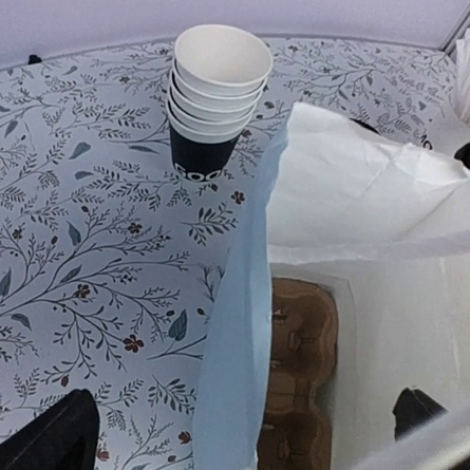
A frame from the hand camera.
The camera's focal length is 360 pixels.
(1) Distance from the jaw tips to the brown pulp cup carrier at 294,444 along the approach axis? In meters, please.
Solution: 0.125 meters
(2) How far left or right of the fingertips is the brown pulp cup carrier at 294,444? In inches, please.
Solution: 1.8 inches to the right
